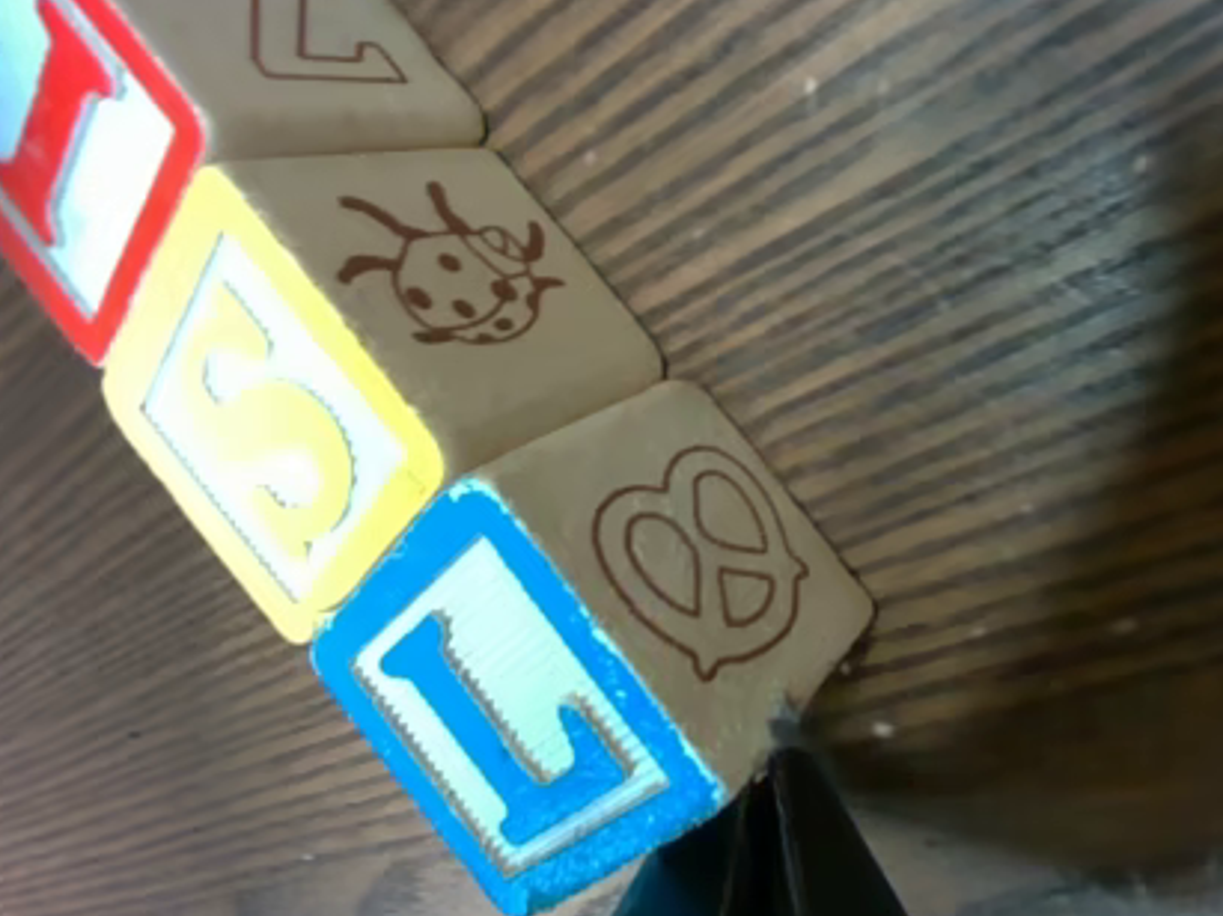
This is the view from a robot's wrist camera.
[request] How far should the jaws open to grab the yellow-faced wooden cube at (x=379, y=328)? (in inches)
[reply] Something like 1.1in.
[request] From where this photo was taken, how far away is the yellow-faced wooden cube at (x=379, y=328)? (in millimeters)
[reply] The camera is 71mm from the yellow-faced wooden cube at (x=379, y=328).
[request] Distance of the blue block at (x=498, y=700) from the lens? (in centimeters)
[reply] I'd say 7.3cm.
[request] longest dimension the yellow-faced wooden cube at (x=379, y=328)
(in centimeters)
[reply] I make the yellow-faced wooden cube at (x=379, y=328) about 4.1cm.
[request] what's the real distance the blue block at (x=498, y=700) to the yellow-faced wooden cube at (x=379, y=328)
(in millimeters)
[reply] About 29mm.
